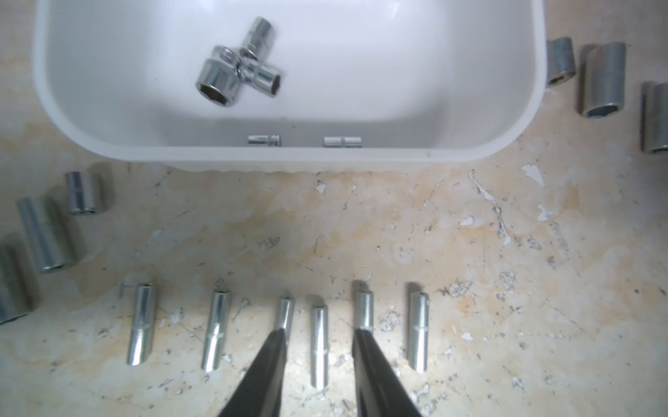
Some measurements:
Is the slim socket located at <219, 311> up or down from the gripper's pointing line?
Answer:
It's down in the gripper's frame.
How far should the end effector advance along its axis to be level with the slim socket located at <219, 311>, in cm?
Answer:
4.6 centimetres from the fingertips.
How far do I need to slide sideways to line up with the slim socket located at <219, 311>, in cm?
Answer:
That's 7.0 centimetres left.
